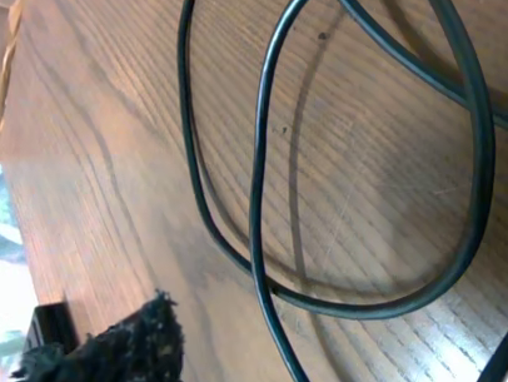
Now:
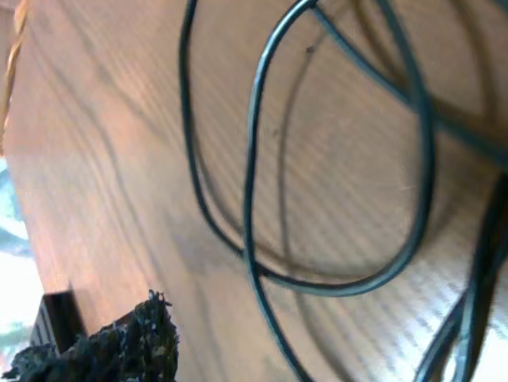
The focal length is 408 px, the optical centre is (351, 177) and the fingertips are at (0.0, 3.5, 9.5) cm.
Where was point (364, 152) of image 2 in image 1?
[388, 149]
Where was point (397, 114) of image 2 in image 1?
[428, 104]
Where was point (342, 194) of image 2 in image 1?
[361, 198]
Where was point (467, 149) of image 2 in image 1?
out of view
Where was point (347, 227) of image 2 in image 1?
[369, 236]
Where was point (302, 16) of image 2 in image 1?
out of view
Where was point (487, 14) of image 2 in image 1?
out of view
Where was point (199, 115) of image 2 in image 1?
[199, 112]
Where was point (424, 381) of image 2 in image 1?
out of view
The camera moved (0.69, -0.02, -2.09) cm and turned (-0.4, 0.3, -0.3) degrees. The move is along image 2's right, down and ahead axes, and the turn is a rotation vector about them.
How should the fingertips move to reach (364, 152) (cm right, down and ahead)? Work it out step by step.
In image 1: (388, 149)
Lens distortion: small
Without the rotation = (388, 149) rotated by (0.4, -0.3, 0.3) degrees = (386, 146)
Disparity in x = 386 - 364 = 22 px
Pixels from centre = 386 - 351 = 35 px
Depth = (focal length * move right - pixels from centre * move ahead) / disparity = (408 * 0.69 - 35 * (-2.09)) / 22 = (281.52 - (-73.15)) / 22 = 354.67 / 22 = 16.1 cm
Right of the camera = (x - centre x) * depth / focal length = (364 - 351) * 16.1 / 408 = 0.5 cm
Down from the camera = (y - centre y) * depth / focal length = (152 - 177) * 16.1 / 408 = -1.0 cm
From the fingertips = (right, down, depth) - fingertips = (0.5, -1.0, 16.1) - (0.0, 3.5, 9.5) = (0.5, -4.5, 6.6) cm
Would the fingertips close on that exact spot? no
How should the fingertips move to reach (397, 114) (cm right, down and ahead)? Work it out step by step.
In image 1: (428, 104)
Lens distortion: small
Without the rotation = (428, 104) rotated by (0.4, -0.3, 0.3) degrees = (426, 102)
Disparity in x = 426 - 397 = 29 px
Pixels from centre = 426 - 351 = 75 px
Depth = (focal length * move right - pixels from centre * move ahead) / disparity = (408 * 0.69 - 75 * (-2.09)) / 29 = (281.52 - (-156.75)) / 29 = 438.27 / 29 = 15.1 cm
Right of the camera = (x - centre x) * depth / focal length = (397 - 351) * 15.1 / 408 = 1.7 cm
Down from the camera = (y - centre y) * depth / focal length = (114 - 177) * 15.1 / 408 = -2.3 cm
From the fingertips = (right, down, depth) - fingertips = (1.7, -2.3, 15.1) - (0.0, 3.5, 9.5) = (1.7, -5.8, 5.6) cm
Would the fingertips close on that exact spot? no
